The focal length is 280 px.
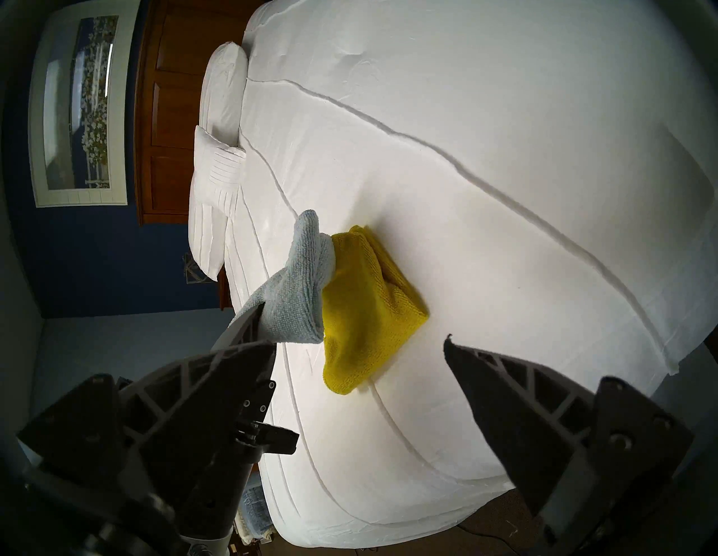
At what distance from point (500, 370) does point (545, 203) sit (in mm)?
118

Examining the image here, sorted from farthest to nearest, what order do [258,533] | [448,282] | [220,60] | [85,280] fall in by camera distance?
[258,533]
[85,280]
[220,60]
[448,282]

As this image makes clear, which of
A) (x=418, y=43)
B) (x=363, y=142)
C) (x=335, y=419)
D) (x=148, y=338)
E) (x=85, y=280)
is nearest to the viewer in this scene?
(x=418, y=43)

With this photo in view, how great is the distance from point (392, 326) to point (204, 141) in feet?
4.107

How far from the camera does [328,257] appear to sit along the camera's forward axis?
23.0 centimetres

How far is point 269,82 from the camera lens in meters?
0.731

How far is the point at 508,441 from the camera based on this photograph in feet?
0.226

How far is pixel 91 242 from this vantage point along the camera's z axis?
181.3 centimetres

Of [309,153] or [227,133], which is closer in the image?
[309,153]

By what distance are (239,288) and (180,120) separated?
1.336m

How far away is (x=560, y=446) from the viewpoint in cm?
4.9

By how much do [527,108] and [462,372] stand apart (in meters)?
0.165

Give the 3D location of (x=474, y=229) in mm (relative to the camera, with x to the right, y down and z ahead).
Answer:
(82, -30, 184)

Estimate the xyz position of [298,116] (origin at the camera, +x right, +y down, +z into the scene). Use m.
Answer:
(-0.111, -0.308, 0.516)

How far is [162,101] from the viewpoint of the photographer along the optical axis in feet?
4.830

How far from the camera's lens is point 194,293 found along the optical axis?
2606mm

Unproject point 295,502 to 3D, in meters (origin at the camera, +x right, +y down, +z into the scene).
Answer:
(-0.119, 0.464, 0.485)

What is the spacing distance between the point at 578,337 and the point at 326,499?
435 millimetres

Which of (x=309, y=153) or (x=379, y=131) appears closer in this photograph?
(x=379, y=131)

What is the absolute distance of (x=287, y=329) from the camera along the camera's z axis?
202 mm

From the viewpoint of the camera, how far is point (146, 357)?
7.113 feet

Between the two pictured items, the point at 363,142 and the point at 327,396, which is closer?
the point at 363,142

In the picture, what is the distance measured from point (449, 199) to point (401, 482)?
28.0cm
